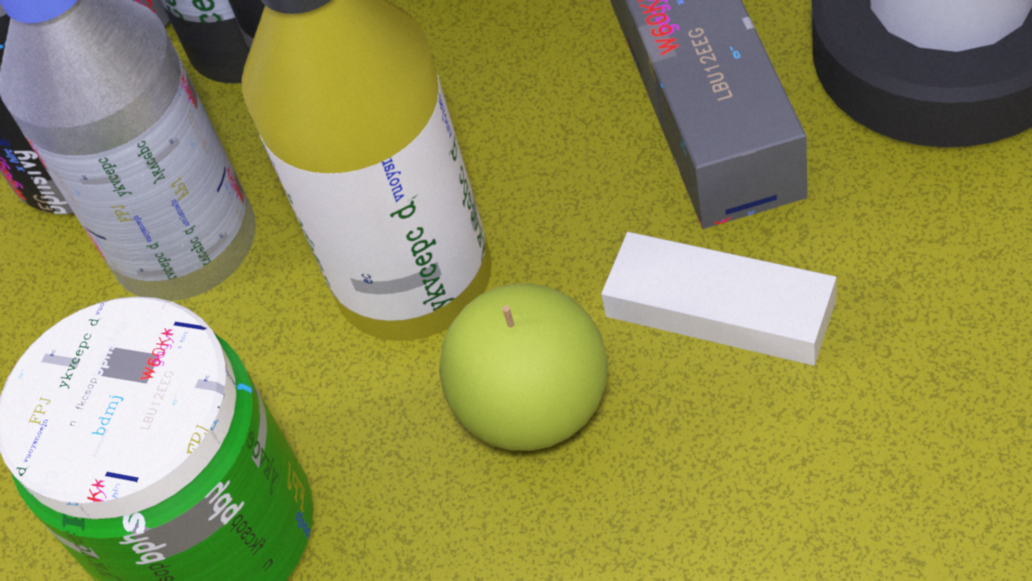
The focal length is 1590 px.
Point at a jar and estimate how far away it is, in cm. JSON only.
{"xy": [152, 450], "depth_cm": 49.5}
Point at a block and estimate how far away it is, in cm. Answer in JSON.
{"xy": [720, 297], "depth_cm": 59.6}
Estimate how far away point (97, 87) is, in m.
0.563
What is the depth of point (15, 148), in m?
0.652
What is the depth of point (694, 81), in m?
0.626
